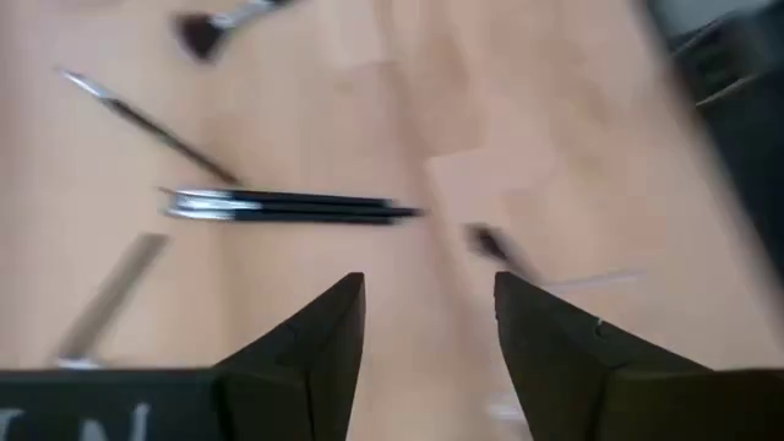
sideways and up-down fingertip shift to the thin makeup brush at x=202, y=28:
14.5 centimeters left, then 9.0 centimeters up.
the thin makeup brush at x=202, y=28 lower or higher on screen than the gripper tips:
Higher.
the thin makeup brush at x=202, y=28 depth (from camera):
27.4 centimeters.
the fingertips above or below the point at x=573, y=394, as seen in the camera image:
Above.
